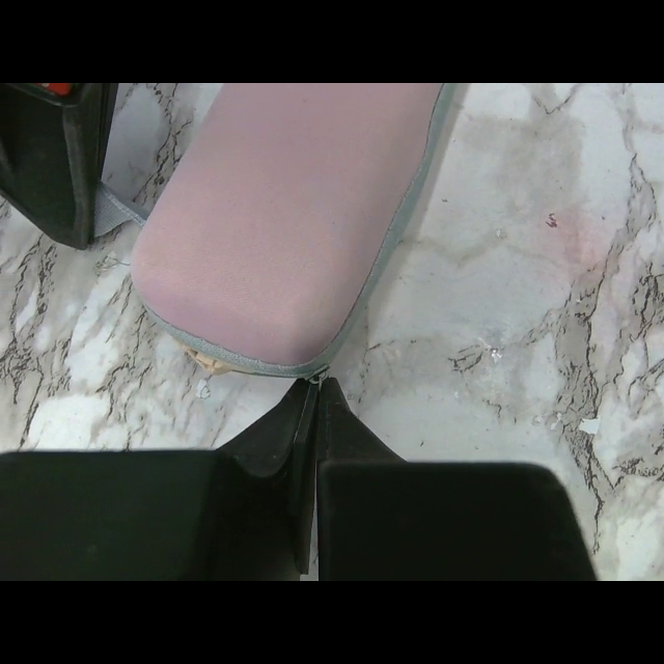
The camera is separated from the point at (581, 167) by 17.0 centimeters.
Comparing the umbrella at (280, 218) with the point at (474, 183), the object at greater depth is the point at (474, 183).
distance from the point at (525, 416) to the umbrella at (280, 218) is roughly 11.4 centimeters
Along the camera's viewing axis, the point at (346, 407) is 10.9 centimeters out.
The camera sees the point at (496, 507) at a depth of 3.2 centimeters.
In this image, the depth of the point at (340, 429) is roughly 9.2 centimeters.
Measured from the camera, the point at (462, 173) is 17.1 centimeters away.
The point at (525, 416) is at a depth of 15.2 centimeters.
